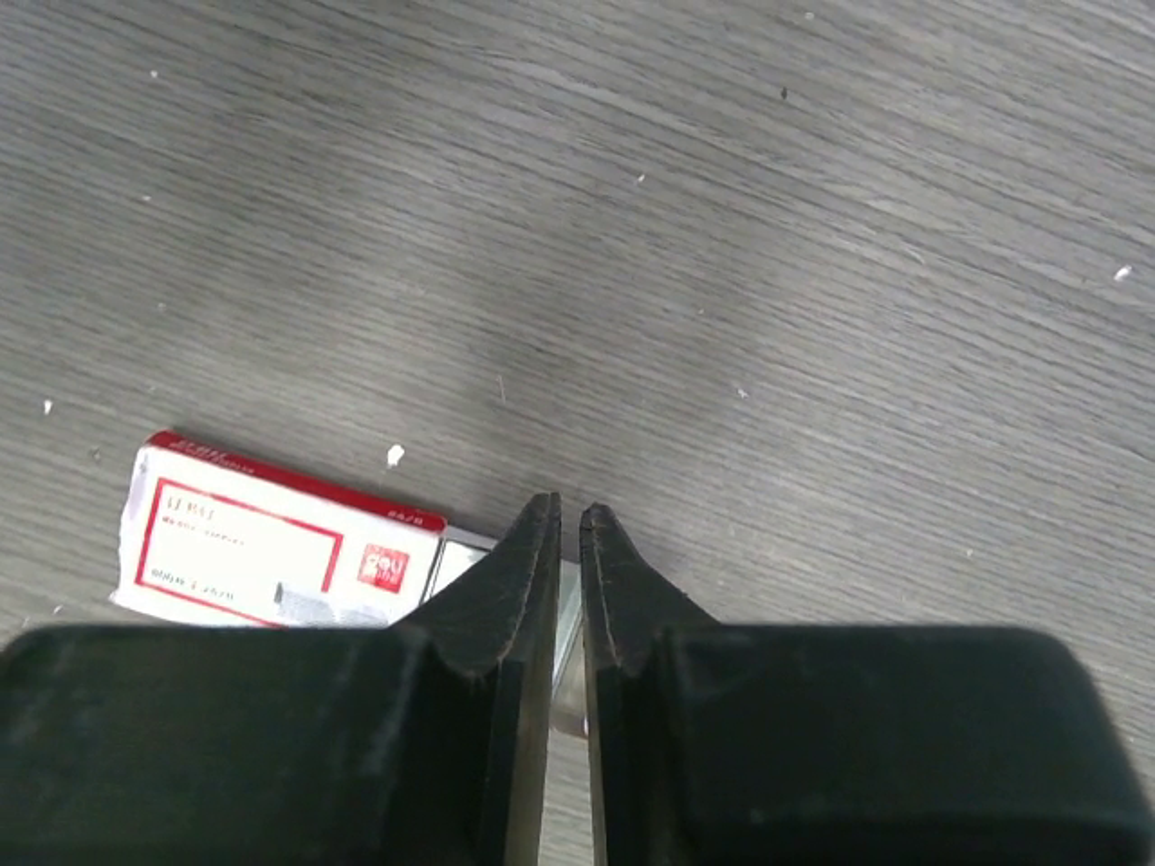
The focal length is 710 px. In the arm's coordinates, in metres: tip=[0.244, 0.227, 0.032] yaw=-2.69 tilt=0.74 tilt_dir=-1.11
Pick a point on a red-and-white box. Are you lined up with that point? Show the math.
Red-and-white box: pixel (235, 540)
Spot straight below the gripper: (568, 497)
Error right in the picture ≈ -0.074 m
Error up in the picture ≈ -0.008 m
Picture right, in the arm's axes = (cos(yaw), sin(yaw)) = (cos(-2.69), sin(-2.69)) = (-0.900, -0.436)
Picture up, in the arm's axes = (-sin(yaw), cos(yaw)) = (0.436, -0.900)
Move = error right × picture right + error up × picture up = -0.074 × (-0.900, -0.436) + (-0.008) × (0.436, -0.900) = (0.063, 0.039) m
Goal = tip + move = (0.244, 0.227) + (0.063, 0.039) = (0.307, 0.266) m
Distance to move = √(0.063² + 0.039²) = 0.074 m
Lined up (within 0.02 m)? 0.074 ≥ 0.02, so no
